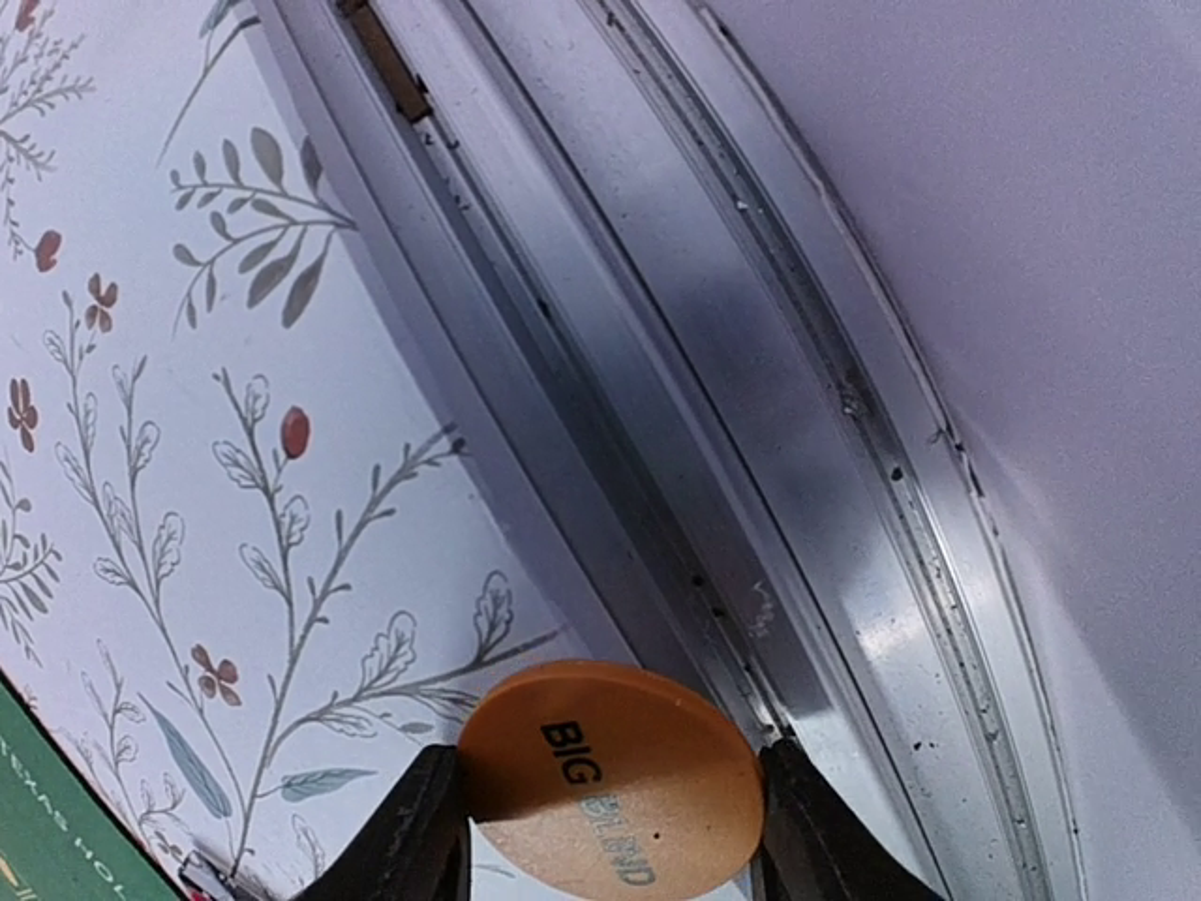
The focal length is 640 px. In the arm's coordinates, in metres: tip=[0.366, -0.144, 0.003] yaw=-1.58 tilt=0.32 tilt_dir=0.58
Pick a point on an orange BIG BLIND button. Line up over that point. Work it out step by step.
Orange BIG BLIND button: at (614, 787)
Where the gripper would land: (612, 774)
Error right in the picture ≈ 0.002 m
Error up in the picture ≈ 0.006 m (measured in the arm's xy plane; from this camera angle, the point appears below the landing spot)
Picture right, in the arm's axes = (cos(yaw), sin(yaw)) = (cos(-1.58), sin(-1.58)) = (-0.009, -1.000)
Picture up, in the arm's axes = (-sin(yaw), cos(yaw)) = (1.000, -0.009)
Move = error right × picture right + error up × picture up = 0.002 × (-0.009, -1.000) + 0.006 × (1.000, -0.009) = (0.006, -0.002) m
Target = tip + move = (0.366, -0.144) + (0.006, -0.002) = (0.372, -0.146) m
Distance to move = √(0.006² + (-0.002)²) = 0.006 m
Lined up to begin with (within 0.02 m)? 0.006 < 0.02, so yes
